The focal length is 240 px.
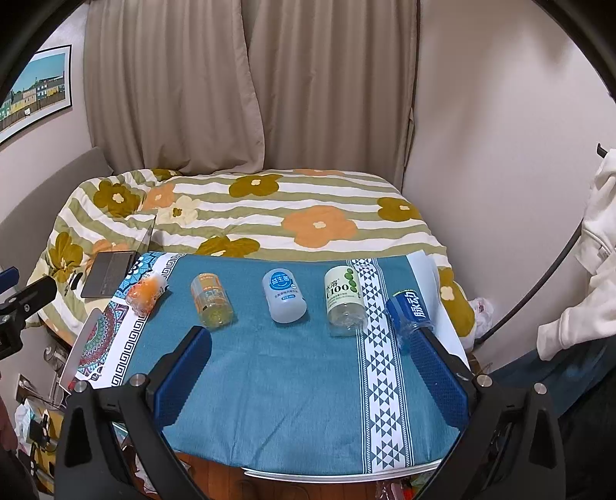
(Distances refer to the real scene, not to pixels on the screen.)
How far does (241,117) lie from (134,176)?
796 mm

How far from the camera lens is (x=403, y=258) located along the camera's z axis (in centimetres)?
51.8

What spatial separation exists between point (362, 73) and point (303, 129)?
507 mm

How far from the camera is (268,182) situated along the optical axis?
1130 mm

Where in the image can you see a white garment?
[593,250]

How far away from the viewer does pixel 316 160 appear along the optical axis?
1403mm

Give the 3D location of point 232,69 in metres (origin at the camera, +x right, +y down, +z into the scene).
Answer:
(-0.410, -1.034, 0.905)

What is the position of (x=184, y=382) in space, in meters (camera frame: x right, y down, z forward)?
(-0.051, 0.050, 0.078)

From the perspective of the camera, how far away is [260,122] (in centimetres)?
109.3

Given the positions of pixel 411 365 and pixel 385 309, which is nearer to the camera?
pixel 411 365

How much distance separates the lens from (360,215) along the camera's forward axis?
97.5 centimetres

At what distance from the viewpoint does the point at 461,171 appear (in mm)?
818

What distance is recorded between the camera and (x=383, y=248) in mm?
802

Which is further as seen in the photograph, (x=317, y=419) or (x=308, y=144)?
(x=308, y=144)

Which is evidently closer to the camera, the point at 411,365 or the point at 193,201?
the point at 411,365

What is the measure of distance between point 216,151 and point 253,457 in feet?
4.869

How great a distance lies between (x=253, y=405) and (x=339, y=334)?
0.178 metres

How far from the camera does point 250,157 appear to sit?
4.202 feet
